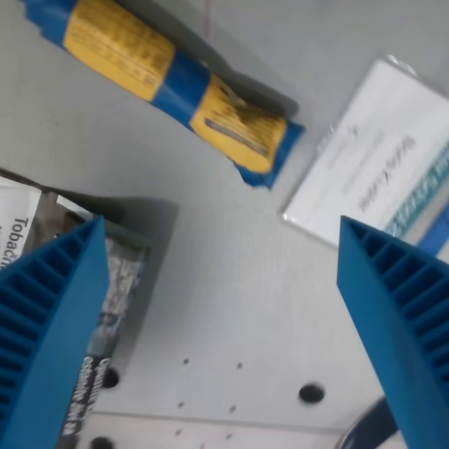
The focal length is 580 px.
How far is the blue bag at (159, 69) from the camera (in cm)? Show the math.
True span: about 3.1 cm
Edge pixels: (140, 97), (176, 45)
Span in the image = sqrt((176 - 140)^2 + (97 - 45)^2) = 63 px
Depth = focal length * true span / span in the image = 580 * 3.1 / 63 = 28.5 cm
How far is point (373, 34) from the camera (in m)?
0.309
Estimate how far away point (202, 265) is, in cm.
36.3
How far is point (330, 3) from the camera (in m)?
0.303
